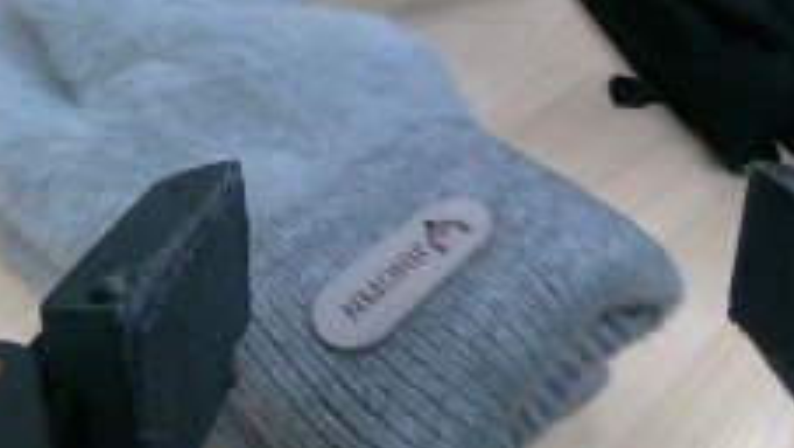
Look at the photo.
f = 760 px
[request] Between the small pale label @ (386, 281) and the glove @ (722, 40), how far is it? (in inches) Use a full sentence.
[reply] From the glove @ (722, 40) to the small pale label @ (386, 281) it is 8.5 in.
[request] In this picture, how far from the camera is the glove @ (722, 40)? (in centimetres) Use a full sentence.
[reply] The distance from the camera to the glove @ (722, 40) is 29.8 cm.
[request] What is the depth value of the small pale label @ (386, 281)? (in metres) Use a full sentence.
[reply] The depth of the small pale label @ (386, 281) is 0.133 m.
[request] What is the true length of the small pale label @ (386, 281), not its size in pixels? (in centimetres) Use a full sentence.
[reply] Along its longest axis, the small pale label @ (386, 281) measures 3.6 cm.
